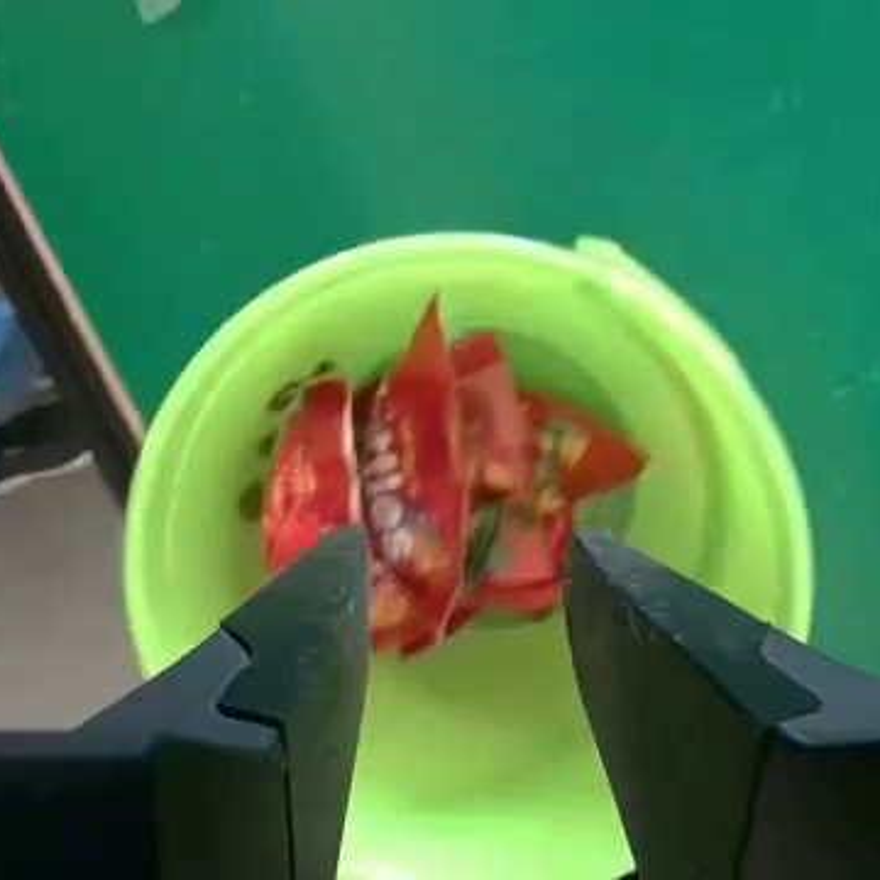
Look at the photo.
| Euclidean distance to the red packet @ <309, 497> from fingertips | 4 in |
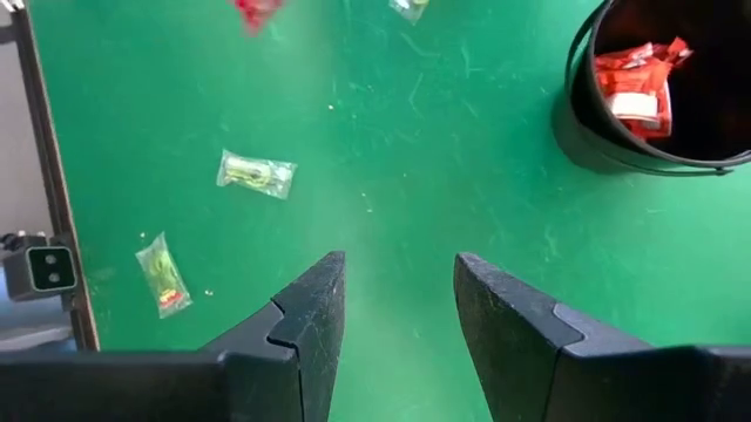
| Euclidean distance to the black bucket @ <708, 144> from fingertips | 13 in |
